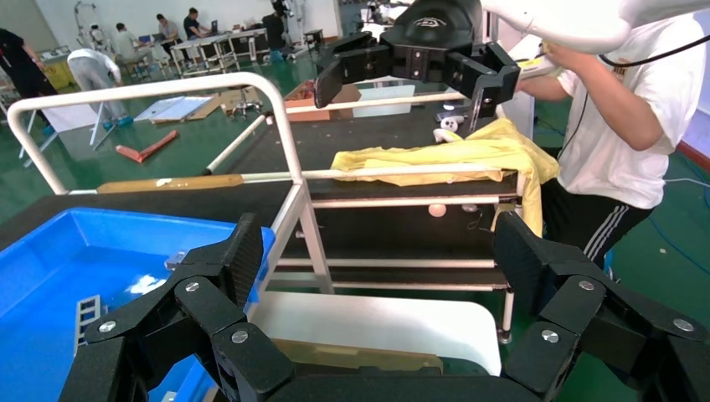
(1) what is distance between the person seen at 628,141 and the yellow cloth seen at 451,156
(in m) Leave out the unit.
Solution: 0.447
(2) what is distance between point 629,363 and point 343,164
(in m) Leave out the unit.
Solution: 1.177
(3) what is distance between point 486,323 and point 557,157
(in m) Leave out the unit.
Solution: 0.719
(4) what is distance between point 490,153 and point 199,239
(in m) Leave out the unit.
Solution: 0.857
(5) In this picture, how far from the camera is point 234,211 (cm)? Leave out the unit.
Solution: 71.9
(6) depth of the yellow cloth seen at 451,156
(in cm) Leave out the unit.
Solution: 113.6
